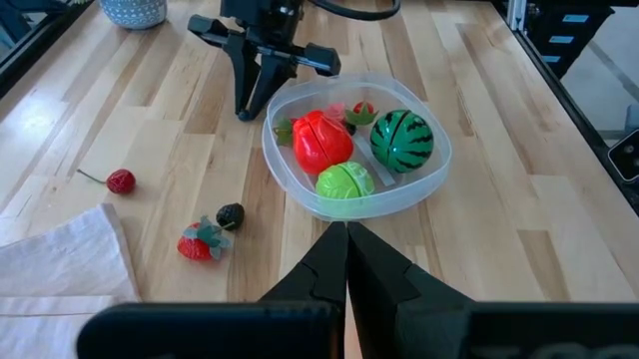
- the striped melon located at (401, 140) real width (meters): 0.06
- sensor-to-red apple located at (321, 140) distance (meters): 0.31
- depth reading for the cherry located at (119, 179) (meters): 0.32
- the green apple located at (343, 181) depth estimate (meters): 0.28
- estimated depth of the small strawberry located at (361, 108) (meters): 0.35
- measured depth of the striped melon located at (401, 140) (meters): 0.30
